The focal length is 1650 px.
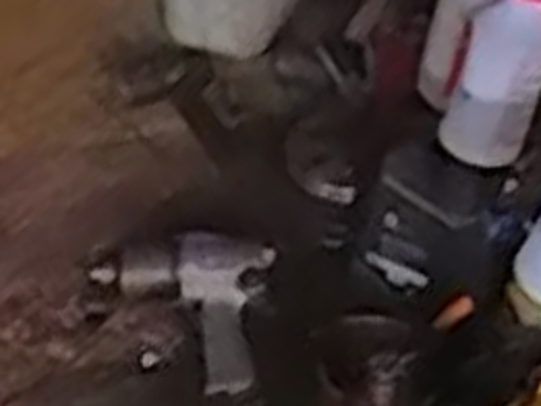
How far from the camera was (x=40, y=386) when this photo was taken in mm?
1545

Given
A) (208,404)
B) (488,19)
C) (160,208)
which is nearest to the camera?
(488,19)

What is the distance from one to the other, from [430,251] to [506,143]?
17.3 cm

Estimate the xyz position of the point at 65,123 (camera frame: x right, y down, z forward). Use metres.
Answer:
(-0.234, -0.091, 1.873)

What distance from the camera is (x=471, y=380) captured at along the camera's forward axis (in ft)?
5.03

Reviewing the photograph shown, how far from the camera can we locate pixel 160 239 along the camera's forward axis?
1622mm

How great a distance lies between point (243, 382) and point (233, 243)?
0.14 meters

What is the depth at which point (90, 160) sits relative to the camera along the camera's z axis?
181.3 cm

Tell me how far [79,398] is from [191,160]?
1.051 ft

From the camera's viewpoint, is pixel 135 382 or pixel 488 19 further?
pixel 135 382

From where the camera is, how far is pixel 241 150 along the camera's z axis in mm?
1767

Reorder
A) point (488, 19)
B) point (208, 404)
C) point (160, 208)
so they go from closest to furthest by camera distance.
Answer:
point (488, 19), point (208, 404), point (160, 208)

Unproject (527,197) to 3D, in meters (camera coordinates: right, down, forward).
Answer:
(0.268, -0.006, 1.732)

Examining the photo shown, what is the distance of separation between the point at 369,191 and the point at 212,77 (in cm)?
35.3

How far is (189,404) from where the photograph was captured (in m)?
1.56

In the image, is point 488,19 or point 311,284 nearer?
point 488,19

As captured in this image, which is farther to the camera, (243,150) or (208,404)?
(243,150)

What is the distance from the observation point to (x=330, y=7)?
1.82m

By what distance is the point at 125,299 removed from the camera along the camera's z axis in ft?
5.25

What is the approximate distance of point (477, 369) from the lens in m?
1.53

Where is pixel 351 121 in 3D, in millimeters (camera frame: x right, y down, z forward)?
(79, -81, 1626)

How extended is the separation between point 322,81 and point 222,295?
311 millimetres

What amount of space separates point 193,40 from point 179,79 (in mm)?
55
